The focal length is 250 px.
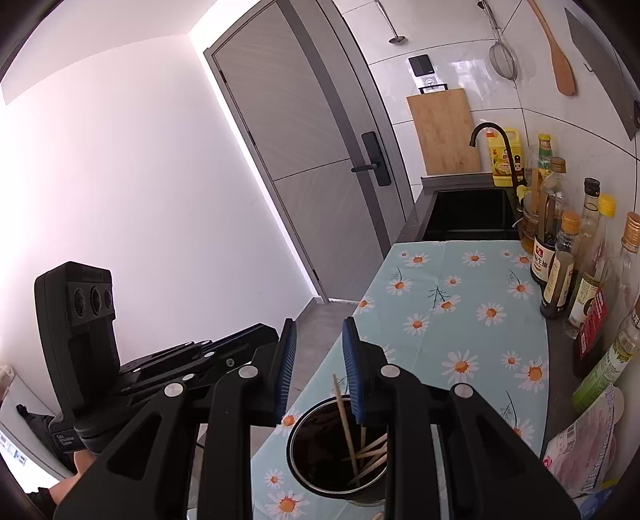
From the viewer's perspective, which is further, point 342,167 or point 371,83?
point 342,167

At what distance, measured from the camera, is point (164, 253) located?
115.3 centimetres

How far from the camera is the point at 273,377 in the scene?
0.08m

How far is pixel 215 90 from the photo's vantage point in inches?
48.29

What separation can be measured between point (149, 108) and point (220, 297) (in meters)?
1.25

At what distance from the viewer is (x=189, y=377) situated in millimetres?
105

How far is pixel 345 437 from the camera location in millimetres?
229

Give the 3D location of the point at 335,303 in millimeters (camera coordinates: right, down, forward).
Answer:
(149, 308, 2015)

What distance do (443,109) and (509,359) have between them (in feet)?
3.01

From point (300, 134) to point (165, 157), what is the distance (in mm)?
778

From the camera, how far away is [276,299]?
1766 mm

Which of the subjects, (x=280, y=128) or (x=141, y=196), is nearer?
(x=141, y=196)

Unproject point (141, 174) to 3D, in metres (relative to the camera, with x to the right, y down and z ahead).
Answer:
(-0.942, -0.489, 0.996)

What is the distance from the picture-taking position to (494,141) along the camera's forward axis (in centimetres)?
67.2

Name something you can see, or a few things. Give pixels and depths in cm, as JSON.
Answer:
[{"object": "round metal holder", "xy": [304, 464], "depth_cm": 17.9}, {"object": "black sink", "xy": [468, 216], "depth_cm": 89.2}, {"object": "daisy-print cloth", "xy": [472, 320], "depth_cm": 38.9}]

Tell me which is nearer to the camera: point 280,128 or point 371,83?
point 371,83

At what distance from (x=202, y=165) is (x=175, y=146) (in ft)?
0.72

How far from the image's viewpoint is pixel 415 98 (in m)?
0.77
